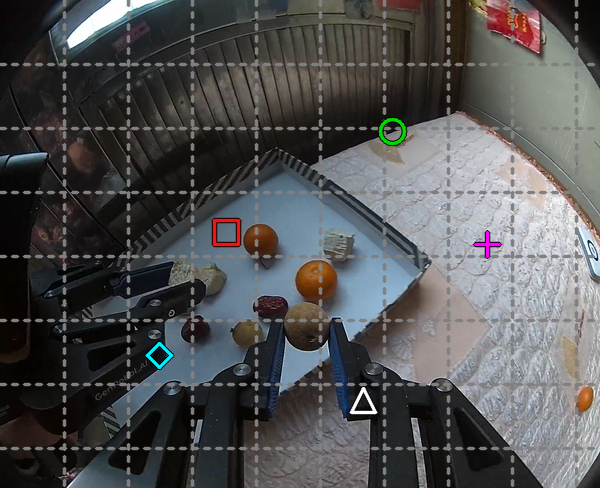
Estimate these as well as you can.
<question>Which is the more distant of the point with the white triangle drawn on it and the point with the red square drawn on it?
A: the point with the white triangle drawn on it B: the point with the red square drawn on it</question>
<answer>B</answer>
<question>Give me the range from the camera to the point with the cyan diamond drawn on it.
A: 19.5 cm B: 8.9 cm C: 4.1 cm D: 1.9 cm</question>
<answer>B</answer>
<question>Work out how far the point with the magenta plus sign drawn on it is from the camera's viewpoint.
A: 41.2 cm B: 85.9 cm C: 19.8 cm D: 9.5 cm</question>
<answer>C</answer>
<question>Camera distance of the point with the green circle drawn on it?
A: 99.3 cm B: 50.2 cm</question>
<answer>B</answer>
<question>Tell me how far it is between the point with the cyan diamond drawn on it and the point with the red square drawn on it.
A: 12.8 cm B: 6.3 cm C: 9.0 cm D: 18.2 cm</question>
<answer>D</answer>
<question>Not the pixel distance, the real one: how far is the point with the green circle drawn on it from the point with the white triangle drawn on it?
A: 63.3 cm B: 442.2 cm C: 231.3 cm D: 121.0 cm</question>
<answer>A</answer>
